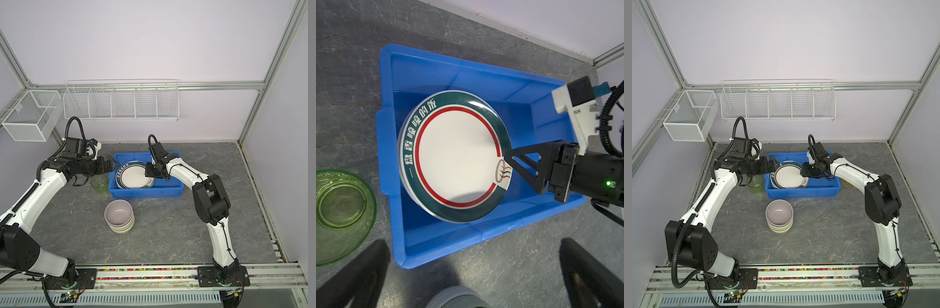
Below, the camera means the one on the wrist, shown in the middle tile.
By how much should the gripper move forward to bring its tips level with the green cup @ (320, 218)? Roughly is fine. The green cup @ (320, 218) is 11 cm ahead.
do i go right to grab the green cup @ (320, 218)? nope
